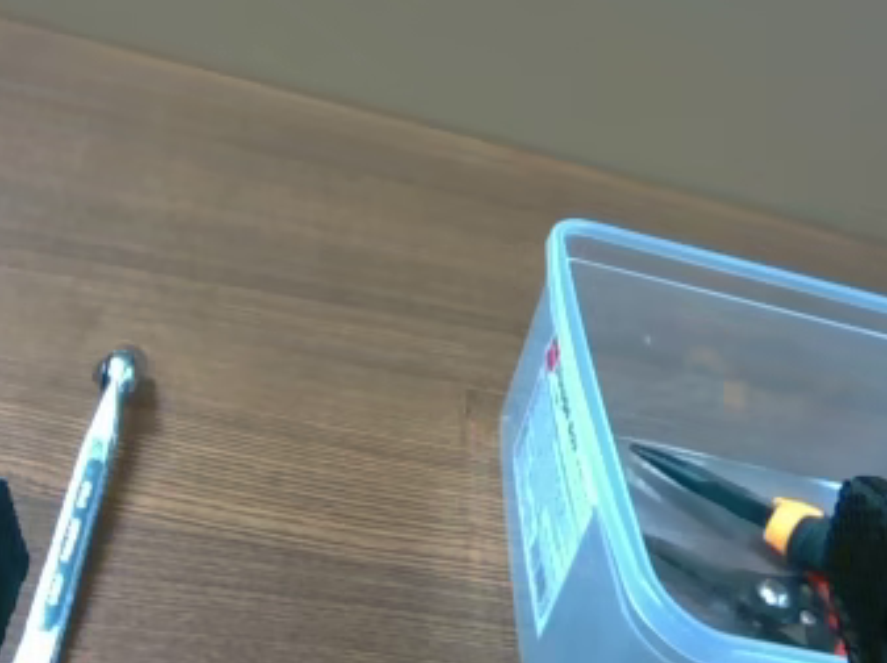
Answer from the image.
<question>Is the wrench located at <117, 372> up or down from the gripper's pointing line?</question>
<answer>down</answer>
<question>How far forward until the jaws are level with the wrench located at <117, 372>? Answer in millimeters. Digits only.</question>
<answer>183</answer>
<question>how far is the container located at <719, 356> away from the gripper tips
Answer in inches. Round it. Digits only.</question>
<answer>12</answer>
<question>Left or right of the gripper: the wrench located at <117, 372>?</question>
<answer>left</answer>
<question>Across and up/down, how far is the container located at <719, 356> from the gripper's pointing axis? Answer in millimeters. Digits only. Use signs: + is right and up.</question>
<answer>[124, -144]</answer>
